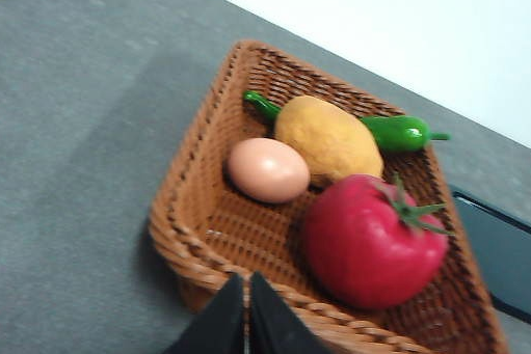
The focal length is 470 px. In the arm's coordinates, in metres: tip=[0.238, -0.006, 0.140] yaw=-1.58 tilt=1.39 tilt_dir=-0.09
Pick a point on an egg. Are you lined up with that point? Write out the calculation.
Egg: at (267, 170)
Where the gripper would land if lowered vertically: below the image
Offset right in the image ~ 0.040 m
Offset up in the image ~ 0.175 m
Image right, in the arm's axes = (cos(yaw), sin(yaw)) = (cos(-1.58), sin(-1.58)) = (-0.009, -1.000)
Image up, in the arm's axes = (-sin(yaw), cos(yaw)) = (1.000, -0.009)
Move = offset right * image right + offset up * image up = 0.040 * (-0.009, -1.000) + 0.175 * (1.000, -0.009) = (0.175, -0.042) m
Goal = tip + move = (0.238, -0.006) + (0.175, -0.042) = (0.413, -0.048) m
Distance to move = sqrt(0.175**2 + (-0.042)**2) = 0.180 m
Lined up (within 0.02 m)? 0.180 >= 0.02, so no
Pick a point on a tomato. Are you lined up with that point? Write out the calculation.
Tomato: at (371, 243)
Where the gripper would land if lowered vertically: below the image
Offset right in the image ~ 0.090 m
Offset up in the image ~ 0.106 m
Image right, in the arm's axes = (cos(yaw), sin(yaw)) = (cos(-1.58), sin(-1.58)) = (-0.009, -1.000)
Image up, in the arm's axes = (-sin(yaw), cos(yaw)) = (1.000, -0.009)
Move = offset right * image right + offset up * image up = 0.090 * (-0.009, -1.000) + 0.106 * (1.000, -0.009) = (0.105, -0.091) m
Goal = tip + move = (0.238, -0.006) + (0.105, -0.091) = (0.343, -0.097) m
Distance to move = sqrt(0.105**2 + (-0.091)**2) = 0.139 m
Lined up (within 0.02 m)? 0.139 >= 0.02, so no
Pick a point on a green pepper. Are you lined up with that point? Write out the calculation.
Green pepper: at (395, 132)
Where the gripper would land if lowered vertically: below the image
Offset right in the image ~ 0.151 m
Offset up in the image ~ 0.267 m
Image right, in the arm's axes = (cos(yaw), sin(yaw)) = (cos(-1.58), sin(-1.58)) = (-0.009, -1.000)
Image up, in the arm's axes = (-sin(yaw), cos(yaw)) = (1.000, -0.009)
Move = offset right * image right + offset up * image up = 0.151 * (-0.009, -1.000) + 0.267 * (1.000, -0.009) = (0.266, -0.153) m
Goal = tip + move = (0.238, -0.006) + (0.266, -0.153) = (0.504, -0.159) m
Distance to move = sqrt(0.266**2 + (-0.153)**2) = 0.307 m
Lined up (within 0.02 m)? 0.307 >= 0.02, so no
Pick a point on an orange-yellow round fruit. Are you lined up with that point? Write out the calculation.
Orange-yellow round fruit: at (327, 139)
Where the gripper would land if lowered vertically: below the image
Offset right in the image ~ 0.082 m
Offset up in the image ~ 0.217 m
Image right, in the arm's axes = (cos(yaw), sin(yaw)) = (cos(-1.58), sin(-1.58)) = (-0.009, -1.000)
Image up, in the arm's axes = (-sin(yaw), cos(yaw)) = (1.000, -0.009)
Move = offset right * image right + offset up * image up = 0.082 * (-0.009, -1.000) + 0.217 * (1.000, -0.009) = (0.216, -0.084) m
Goal = tip + move = (0.238, -0.006) + (0.216, -0.084) = (0.454, -0.090) m
Distance to move = sqrt(0.216**2 + (-0.084)**2) = 0.232 m
Lined up (within 0.02 m)? 0.232 >= 0.02, so no
